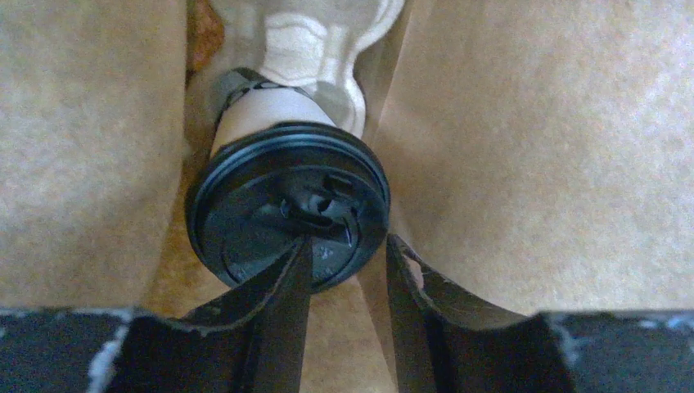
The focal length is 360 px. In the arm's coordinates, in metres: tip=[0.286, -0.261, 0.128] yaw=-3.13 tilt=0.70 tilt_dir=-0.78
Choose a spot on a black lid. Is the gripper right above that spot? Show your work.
Black lid: at (290, 183)
Going straight down, the gripper lands at: (374, 218)
Gap right in the picture ≈ -0.028 m
Gap up in the picture ≈ 0.020 m
Picture right, in the arm's axes = (cos(yaw), sin(yaw)) = (cos(-3.13), sin(-3.13)) = (-1.000, -0.012)
Picture up, in the arm's axes = (-sin(yaw), cos(yaw)) = (0.012, -1.000)
Move = gap right × picture right + gap up × picture up = -0.028 × (-1.000, -0.012) + 0.020 × (0.012, -1.000) = (0.028, -0.020) m
New position = tip + move = (0.286, -0.261) + (0.028, -0.020) = (0.314, -0.281) m
Length of the move = √(0.028² + (-0.020)²) = 0.034 m
Lined up (within 0.02 m)? 0.034 ≥ 0.02, so no
